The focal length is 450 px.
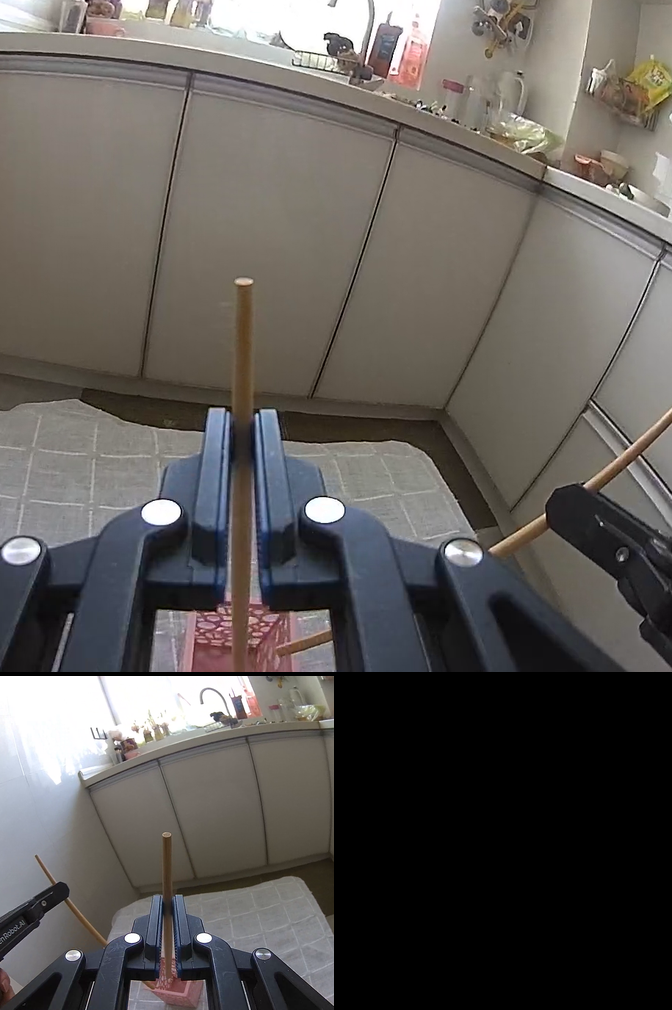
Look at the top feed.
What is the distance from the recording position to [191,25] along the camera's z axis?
1010mm

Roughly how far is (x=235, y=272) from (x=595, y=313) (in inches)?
29.12

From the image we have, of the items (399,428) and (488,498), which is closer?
(488,498)

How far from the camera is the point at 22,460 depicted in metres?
0.365

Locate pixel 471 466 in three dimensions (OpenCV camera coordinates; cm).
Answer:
(36.8, 34.1, 112.5)

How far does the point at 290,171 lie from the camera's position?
77.5 cm

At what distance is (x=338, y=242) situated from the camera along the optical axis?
2.899 feet

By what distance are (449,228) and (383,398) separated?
0.452 m

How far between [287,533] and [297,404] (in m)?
1.020

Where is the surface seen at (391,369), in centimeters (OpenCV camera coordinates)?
(13.9, 8.3, 111.4)

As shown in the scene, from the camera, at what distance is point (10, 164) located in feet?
1.884

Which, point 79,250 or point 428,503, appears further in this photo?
point 79,250

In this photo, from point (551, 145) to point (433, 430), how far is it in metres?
0.869

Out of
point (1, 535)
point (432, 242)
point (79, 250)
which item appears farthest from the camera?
point (432, 242)

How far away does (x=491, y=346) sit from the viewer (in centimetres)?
112.9

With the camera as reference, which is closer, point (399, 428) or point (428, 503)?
point (428, 503)

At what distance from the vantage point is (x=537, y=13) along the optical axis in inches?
49.56

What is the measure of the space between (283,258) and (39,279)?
470 millimetres

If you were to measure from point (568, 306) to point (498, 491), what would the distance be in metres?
0.459

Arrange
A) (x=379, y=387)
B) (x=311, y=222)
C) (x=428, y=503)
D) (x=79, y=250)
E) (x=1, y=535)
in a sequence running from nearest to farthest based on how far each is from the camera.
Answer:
(x=1, y=535)
(x=428, y=503)
(x=79, y=250)
(x=311, y=222)
(x=379, y=387)

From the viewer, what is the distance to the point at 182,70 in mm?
616

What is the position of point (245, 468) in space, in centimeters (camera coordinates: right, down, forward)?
(-1.8, 2.8, 9.0)

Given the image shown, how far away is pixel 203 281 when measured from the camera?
2.705 feet
